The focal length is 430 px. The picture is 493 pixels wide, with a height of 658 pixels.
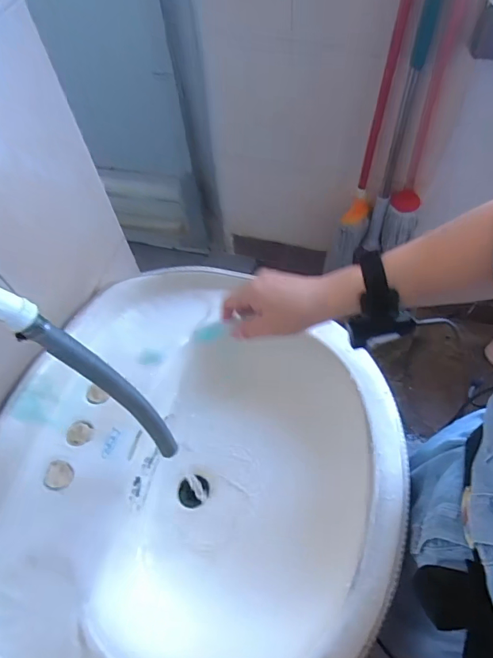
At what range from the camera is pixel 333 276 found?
42.4 centimetres

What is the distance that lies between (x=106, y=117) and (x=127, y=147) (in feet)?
0.32

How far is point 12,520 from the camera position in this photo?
0.46m

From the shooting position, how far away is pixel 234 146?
4.332 ft

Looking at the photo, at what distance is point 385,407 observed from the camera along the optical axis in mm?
534

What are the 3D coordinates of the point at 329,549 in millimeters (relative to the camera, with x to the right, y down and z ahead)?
(118, 311, 551)

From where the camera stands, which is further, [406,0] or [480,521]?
[406,0]

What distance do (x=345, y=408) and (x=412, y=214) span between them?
30.66 inches

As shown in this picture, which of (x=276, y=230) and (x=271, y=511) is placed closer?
(x=271, y=511)

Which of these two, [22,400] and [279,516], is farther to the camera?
[279,516]

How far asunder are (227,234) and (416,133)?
71.3 cm

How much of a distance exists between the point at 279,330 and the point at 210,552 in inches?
13.04

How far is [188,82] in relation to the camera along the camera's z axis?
1.14 metres

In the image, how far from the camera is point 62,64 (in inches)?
43.98

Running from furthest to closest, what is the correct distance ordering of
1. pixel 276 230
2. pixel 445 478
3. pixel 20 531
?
pixel 276 230, pixel 20 531, pixel 445 478

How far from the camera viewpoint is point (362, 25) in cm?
108.6

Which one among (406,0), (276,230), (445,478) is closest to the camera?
(445,478)

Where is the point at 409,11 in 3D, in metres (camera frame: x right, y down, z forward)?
(0.346, -0.639, 0.918)

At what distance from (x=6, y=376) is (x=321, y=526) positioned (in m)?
0.44

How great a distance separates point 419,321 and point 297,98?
3.317 feet

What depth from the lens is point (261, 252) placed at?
62.42 inches

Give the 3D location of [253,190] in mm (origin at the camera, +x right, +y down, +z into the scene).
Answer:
(38, -431, 1445)

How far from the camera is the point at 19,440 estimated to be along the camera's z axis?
48.1cm
